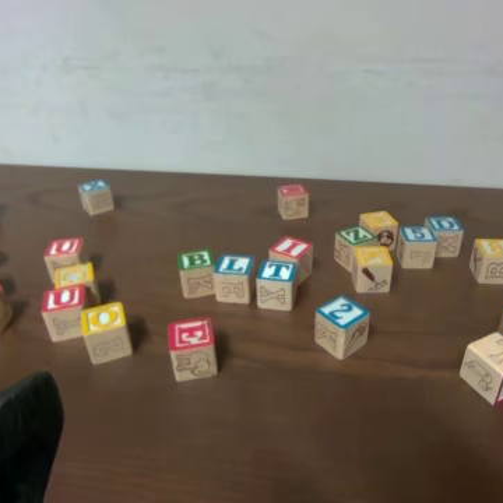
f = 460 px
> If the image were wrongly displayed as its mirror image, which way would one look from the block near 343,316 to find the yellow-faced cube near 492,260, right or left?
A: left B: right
A
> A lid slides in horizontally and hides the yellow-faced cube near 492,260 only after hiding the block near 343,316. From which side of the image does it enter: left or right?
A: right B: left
B
